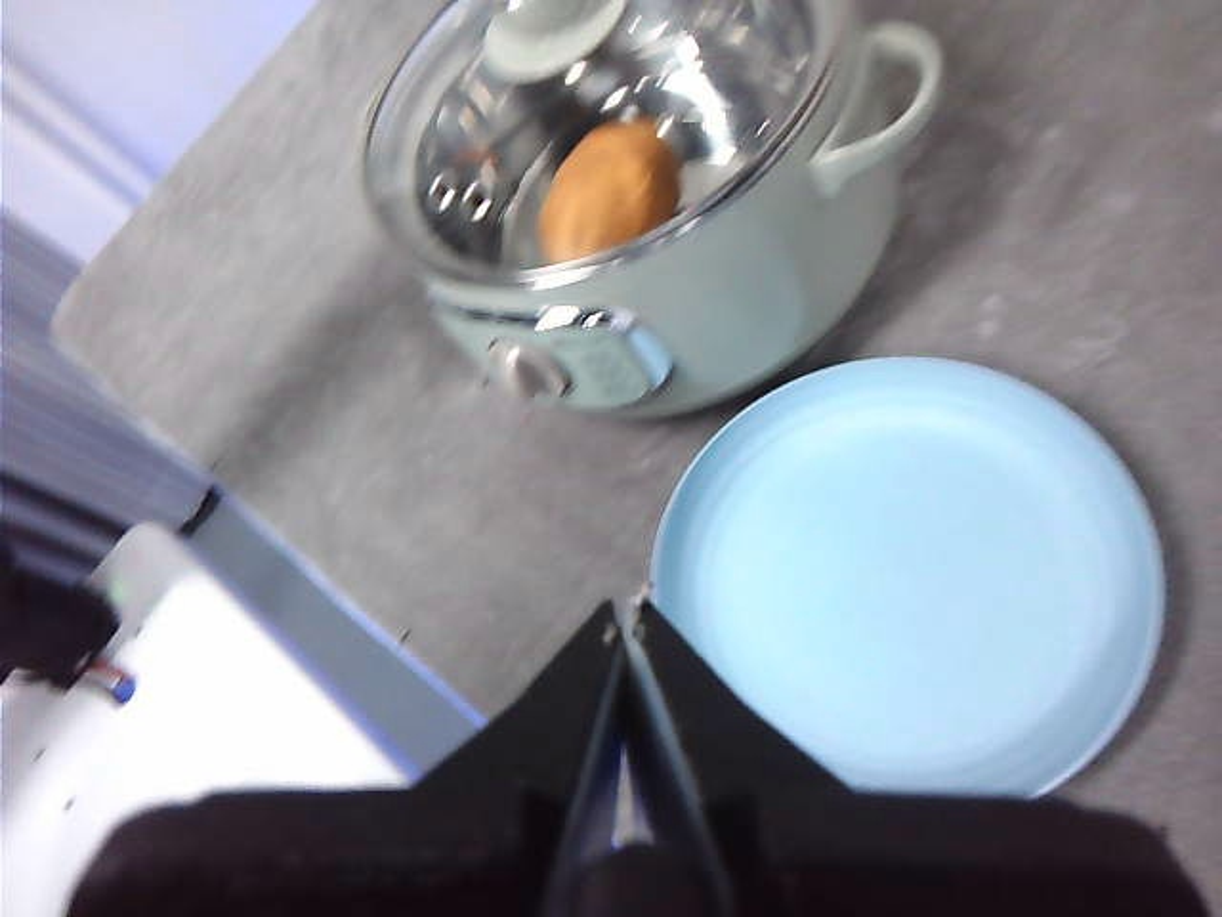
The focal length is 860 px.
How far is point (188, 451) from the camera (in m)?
0.603
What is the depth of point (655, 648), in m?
0.111
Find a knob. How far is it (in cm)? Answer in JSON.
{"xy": [527, 371], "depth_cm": 39.5}
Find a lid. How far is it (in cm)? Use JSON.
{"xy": [478, 115], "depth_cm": 46.2}
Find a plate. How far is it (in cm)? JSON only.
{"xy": [905, 553], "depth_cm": 37.5}
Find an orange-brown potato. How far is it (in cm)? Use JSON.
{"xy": [613, 190], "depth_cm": 40.5}
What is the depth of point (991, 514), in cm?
36.8
